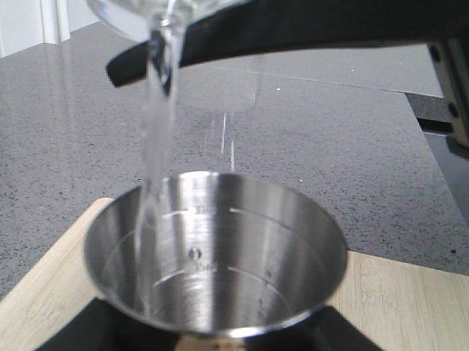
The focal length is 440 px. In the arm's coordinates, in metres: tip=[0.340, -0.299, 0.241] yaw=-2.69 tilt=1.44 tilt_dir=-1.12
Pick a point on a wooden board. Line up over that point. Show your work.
Wooden board: pixel (430, 317)
Spot straight below the gripper: (208, 288)
Offset right in the picture: about 0.137 m
Offset up in the picture: about 0.100 m (measured parallel to the ground, though from here the point appears below the landing spot)
Picture right, in the arm's axes = (cos(yaw), sin(yaw)) = (cos(-2.69), sin(-2.69)) = (-0.900, -0.436)
Picture up, in the arm's axes = (-sin(yaw), cos(yaw)) = (0.436, -0.900)
Move = offset right * picture right + offset up * picture up = 0.137 * (-0.900, -0.436) + 0.100 * (0.436, -0.900) = (-0.080, -0.150) m
Goal = tip + move = (0.340, -0.299) + (-0.080, -0.150) = (0.260, -0.449) m
Length of the move = sqrt((-0.080)^2 + (-0.150)^2) = 0.170 m
Lined up to begin with (within 0.02 m)? 0.170 >= 0.02, so no
